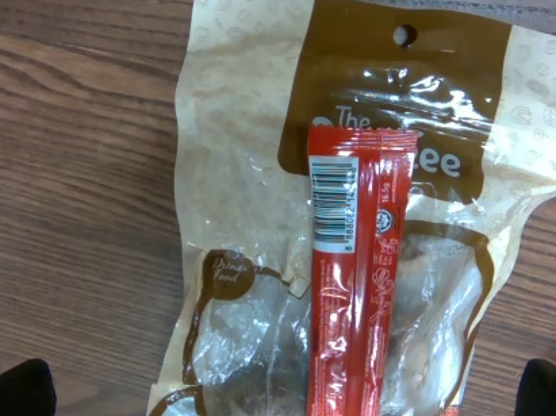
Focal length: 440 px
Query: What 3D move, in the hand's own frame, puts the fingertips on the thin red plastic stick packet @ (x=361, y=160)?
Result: In the gripper's own frame, the offset from the fingertips to the thin red plastic stick packet @ (x=361, y=160) is 2.7 centimetres right, 3.1 centimetres up and 6.3 centimetres forward.
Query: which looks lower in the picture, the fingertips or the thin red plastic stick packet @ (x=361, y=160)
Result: The fingertips are lower in the picture.
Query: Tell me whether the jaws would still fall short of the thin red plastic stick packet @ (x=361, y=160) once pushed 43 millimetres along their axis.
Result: yes
